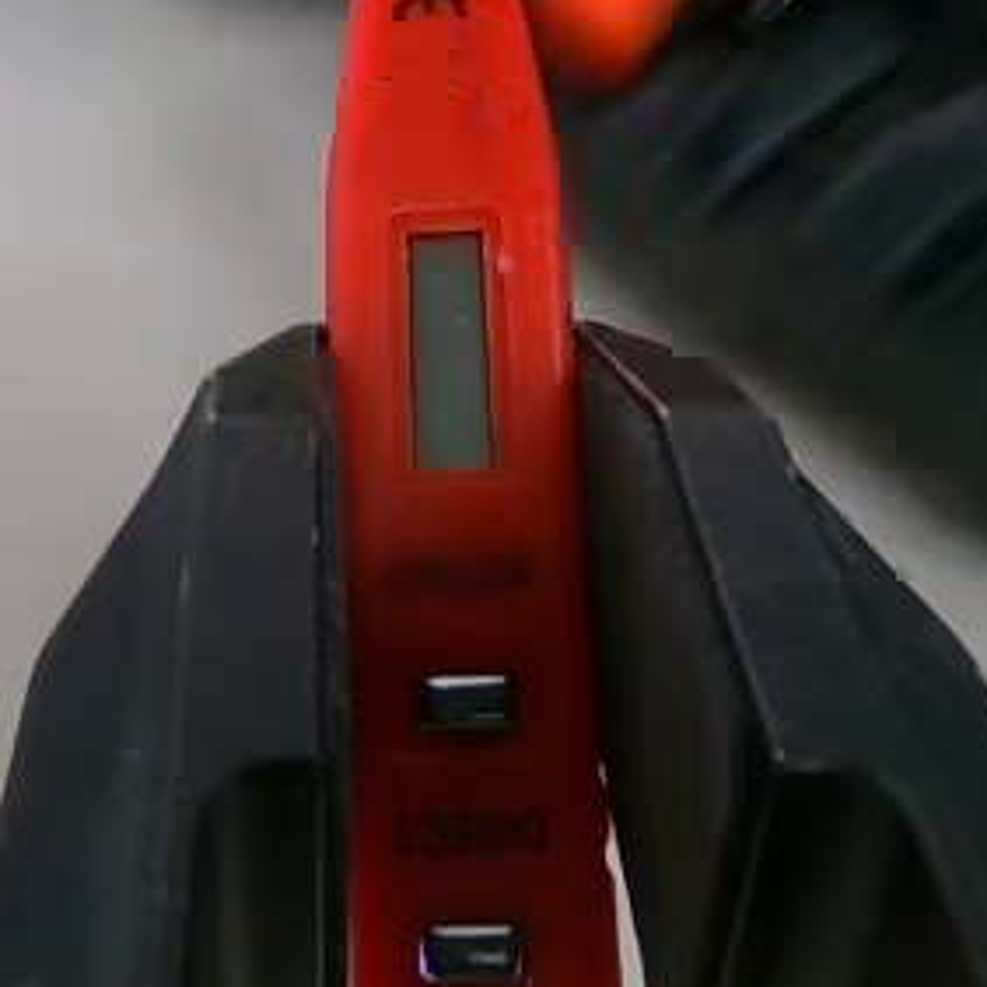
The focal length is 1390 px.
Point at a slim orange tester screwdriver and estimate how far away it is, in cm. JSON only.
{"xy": [439, 334], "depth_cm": 8.6}
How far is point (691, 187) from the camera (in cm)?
17.4
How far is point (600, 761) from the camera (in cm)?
8.1
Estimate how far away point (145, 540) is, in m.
0.074
